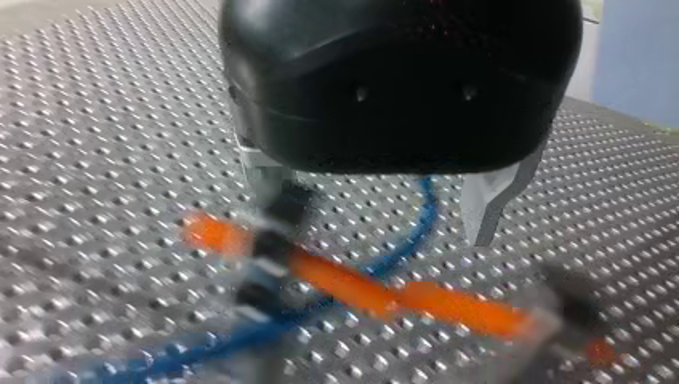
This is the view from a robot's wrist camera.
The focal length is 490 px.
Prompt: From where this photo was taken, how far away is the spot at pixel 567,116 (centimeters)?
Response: About 59.9 centimeters.

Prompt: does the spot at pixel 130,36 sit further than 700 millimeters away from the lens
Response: No.

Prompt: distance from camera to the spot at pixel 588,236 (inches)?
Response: About 15.0 inches.

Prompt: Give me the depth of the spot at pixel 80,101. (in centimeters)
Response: About 37.1 centimeters.

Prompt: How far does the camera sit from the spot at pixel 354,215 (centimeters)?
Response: About 33.2 centimeters.

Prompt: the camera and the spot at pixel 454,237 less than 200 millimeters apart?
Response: No.

